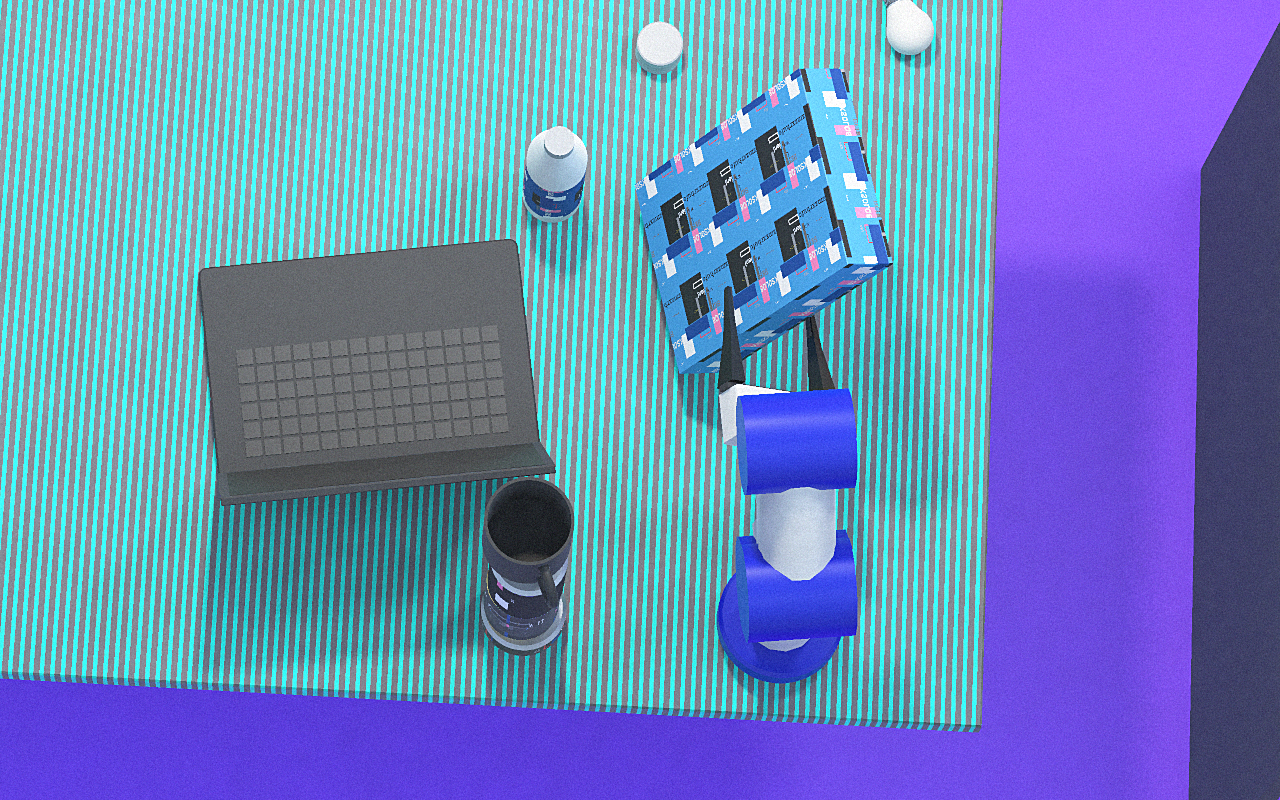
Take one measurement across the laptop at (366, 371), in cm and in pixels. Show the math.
Physical size ≈ 32.3 cm
Opposite edges: (209, 387), (529, 355)
Apparent size = √((529 − 209)² + (387 − 355)²) = 322 px
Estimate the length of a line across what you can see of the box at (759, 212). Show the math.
Physical size ≈ 21.9 cm
Opposite edges: (735, 114), (789, 330)
Apparent size = √((789 − 735)² + (330 − 114)²) = 223 px
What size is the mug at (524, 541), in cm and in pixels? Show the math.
Physical size ≈ 9.9 cm
Opposite edges: (516, 581), (538, 478)
Apparent size = √((538 − 516)² + (581 − 478)²) = 105 px
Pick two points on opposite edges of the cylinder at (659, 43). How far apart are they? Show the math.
Physical size ≈ 5.3 cm
Opposite edges: (659, 22), (659, 73)
Apparent size = 73 − 22 = 51 px
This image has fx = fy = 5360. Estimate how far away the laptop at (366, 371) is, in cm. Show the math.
Depth = focal length × physical size ÷ apparent size = 5360 × 32.3 ÷ 322 = 537.7 cm
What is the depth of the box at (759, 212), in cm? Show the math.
Depth = focal length × physical size ÷ apparent size = 5360 × 21.9 ÷ 223 = 526.4 cm
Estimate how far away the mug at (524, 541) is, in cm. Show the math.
Depth = focal length × physical size ÷ apparent size = 5360 × 9.9 ÷ 105 = 505.4 cm
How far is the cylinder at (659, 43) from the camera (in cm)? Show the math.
Depth = focal length × physical size ÷ apparent size = 5360 × 5.3 ÷ 51 = 557.0 cm
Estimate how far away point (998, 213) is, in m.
6.222
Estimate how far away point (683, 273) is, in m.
5.330
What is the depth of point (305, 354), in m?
5.370
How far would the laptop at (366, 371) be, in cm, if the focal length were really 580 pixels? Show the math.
Depth = focal length × physical size ÷ apparent size = 580 × 32.3 ÷ 322 = 58.2 cm
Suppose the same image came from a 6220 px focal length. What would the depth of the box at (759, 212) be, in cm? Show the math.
Depth = focal length × physical size ÷ apparent size = 6220 × 21.9 ÷ 223 = 610.8 cm
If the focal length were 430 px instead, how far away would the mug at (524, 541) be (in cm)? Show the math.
Depth = focal length × physical size ÷ apparent size = 430 × 9.9 ÷ 105 = 40.5 cm
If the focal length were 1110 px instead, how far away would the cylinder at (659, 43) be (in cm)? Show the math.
Depth = focal length × physical size ÷ apparent size = 1110 × 5.3 ÷ 51 = 115.4 cm
